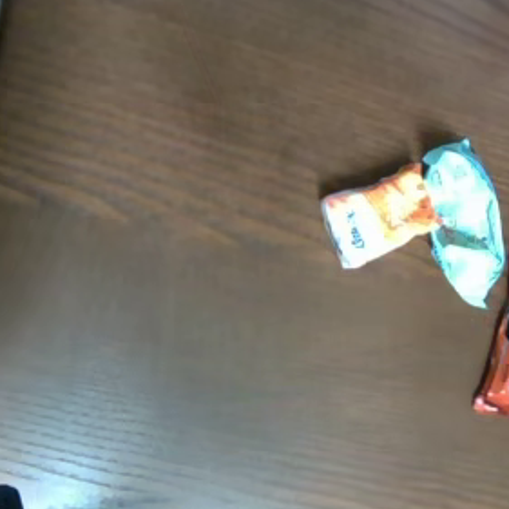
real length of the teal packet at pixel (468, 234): 12 centimeters.
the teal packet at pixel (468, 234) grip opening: 4 centimeters.
